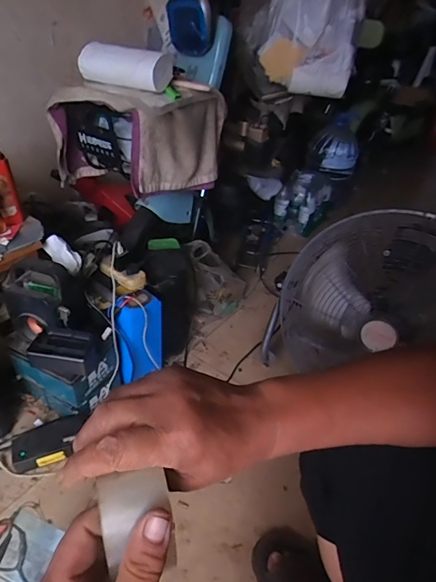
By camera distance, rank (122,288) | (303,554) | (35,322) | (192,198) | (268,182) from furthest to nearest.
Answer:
(268,182), (192,198), (122,288), (35,322), (303,554)

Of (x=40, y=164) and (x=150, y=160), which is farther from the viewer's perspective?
(x=40, y=164)

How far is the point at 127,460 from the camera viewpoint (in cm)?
25.7

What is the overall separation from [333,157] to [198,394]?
201.6cm

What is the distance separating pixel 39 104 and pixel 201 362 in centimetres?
88.2

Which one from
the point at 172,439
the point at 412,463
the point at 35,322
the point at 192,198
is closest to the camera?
the point at 172,439

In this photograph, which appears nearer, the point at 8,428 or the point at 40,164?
the point at 8,428

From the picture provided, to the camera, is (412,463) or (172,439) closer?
(172,439)

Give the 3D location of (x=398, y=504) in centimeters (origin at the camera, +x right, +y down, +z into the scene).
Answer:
(19.3, 22.9, 42.3)

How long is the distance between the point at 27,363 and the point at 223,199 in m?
0.86

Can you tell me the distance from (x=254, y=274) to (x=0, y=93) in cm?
99.6

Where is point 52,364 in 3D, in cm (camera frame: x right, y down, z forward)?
(-35.2, 15.7, 84.1)

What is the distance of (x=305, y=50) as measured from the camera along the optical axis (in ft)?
3.42

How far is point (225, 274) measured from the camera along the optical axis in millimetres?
1265

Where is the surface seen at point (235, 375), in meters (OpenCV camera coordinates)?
(0.051, 0.244, 1.140)

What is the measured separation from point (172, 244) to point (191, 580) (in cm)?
77.0

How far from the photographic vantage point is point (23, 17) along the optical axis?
3.409 ft

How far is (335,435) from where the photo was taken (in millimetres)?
343

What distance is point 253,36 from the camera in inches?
44.96

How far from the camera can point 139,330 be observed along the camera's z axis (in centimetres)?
93.8

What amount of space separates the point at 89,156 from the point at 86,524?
0.92 metres

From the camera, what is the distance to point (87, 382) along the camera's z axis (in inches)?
35.62

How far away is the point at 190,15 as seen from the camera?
0.98 meters
